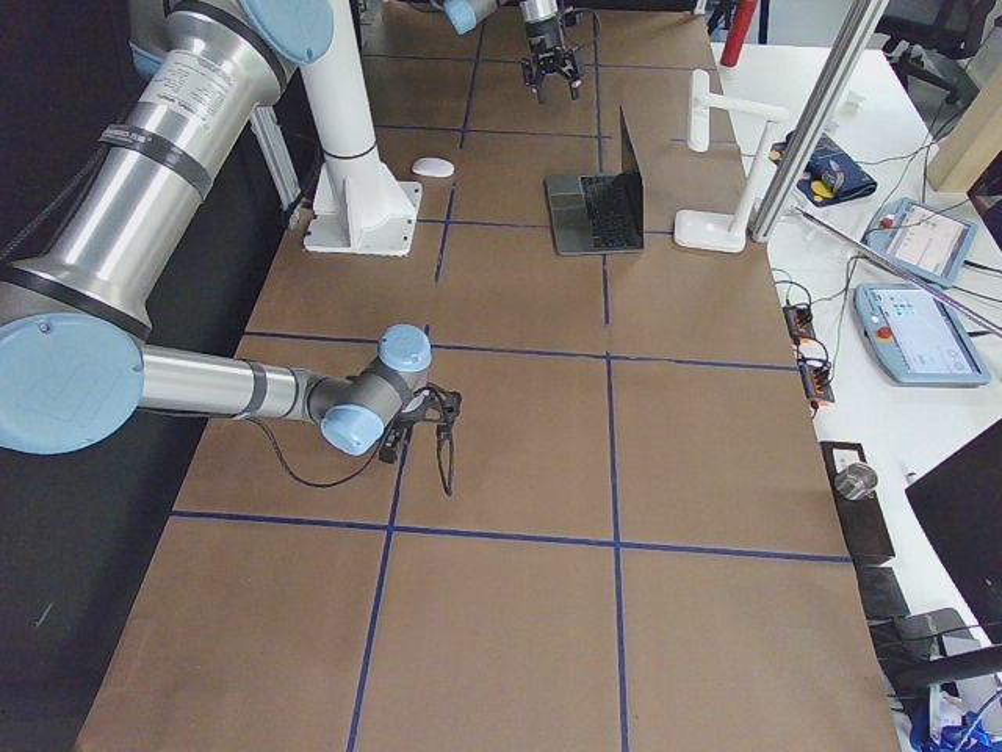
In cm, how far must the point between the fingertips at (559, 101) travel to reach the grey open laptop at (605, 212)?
30.0
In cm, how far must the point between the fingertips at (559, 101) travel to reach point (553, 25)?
15.8
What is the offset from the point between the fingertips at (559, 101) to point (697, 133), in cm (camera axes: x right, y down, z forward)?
24.6, 15.9, -20.8
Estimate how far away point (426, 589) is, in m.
0.963
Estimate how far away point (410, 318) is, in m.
1.297
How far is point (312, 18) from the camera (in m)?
0.585
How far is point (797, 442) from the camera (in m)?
1.118
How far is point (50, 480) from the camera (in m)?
0.863
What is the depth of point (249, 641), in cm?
91.9
